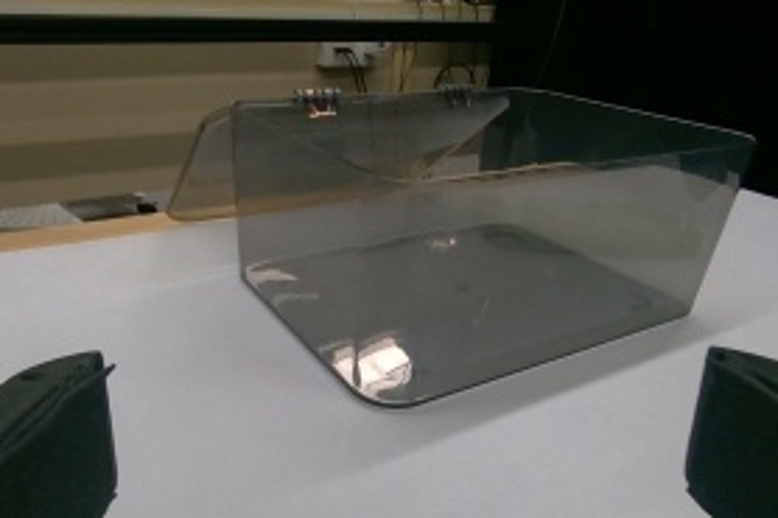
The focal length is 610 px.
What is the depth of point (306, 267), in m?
0.272
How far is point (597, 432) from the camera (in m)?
0.250
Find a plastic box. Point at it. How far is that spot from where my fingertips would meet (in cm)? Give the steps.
Where the fingertips would meet: at (388, 376), depth ≈ 11.4 cm
Plastic box: at (471, 236), depth ≈ 22.9 cm
Ahead = object depth - fingertip depth = 22.9 - 11.4 = 11.5 cm
Right of the fingertips ≈ 4.1 cm
Down from the fingertips ≈ -4.5 cm
Total distance = √(ahead² + right² + down²) = √(11.5² + 4.1² + (-4.5)²) = 13.0 cm
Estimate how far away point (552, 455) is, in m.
0.238
